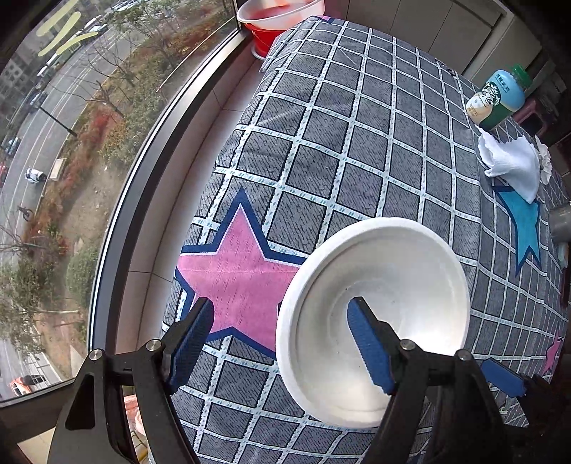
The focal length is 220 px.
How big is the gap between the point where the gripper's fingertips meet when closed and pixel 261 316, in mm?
33

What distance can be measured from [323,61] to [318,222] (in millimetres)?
184

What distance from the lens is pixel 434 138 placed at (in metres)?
0.18

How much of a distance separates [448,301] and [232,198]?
0.584 ft

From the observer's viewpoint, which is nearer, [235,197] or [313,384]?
[313,384]

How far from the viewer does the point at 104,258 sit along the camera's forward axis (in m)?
0.59

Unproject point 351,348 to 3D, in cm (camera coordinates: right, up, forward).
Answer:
(5.4, -8.0, 14.8)

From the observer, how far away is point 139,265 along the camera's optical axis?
2.290ft

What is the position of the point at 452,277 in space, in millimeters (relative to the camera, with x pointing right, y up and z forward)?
(116, -23, 114)

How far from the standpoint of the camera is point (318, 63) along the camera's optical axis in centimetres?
17.5

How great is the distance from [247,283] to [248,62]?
1.16 meters

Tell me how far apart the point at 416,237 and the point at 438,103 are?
0.22 m

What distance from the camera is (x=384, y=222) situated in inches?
4.58

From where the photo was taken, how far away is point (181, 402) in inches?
5.54

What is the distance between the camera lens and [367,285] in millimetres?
158

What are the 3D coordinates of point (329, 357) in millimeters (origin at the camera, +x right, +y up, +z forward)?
(36, -83, 143)

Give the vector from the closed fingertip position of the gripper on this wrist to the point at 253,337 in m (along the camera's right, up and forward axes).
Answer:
(-0.020, -0.035, 0.021)

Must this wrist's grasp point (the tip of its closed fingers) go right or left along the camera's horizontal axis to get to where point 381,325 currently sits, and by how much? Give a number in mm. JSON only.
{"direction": "right", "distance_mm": 43}

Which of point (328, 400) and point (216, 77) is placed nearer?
point (328, 400)

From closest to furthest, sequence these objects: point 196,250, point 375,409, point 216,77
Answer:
point 375,409 < point 196,250 < point 216,77

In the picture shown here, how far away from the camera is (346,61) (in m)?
0.18

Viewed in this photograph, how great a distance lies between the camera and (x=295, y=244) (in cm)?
16.1

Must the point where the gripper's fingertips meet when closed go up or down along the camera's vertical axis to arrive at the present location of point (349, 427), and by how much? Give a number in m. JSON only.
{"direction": "down", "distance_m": 0.079}

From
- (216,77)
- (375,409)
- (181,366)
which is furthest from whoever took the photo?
(216,77)

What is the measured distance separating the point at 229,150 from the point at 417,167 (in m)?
0.17

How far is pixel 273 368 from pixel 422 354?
0.391 feet

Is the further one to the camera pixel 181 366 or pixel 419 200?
pixel 419 200
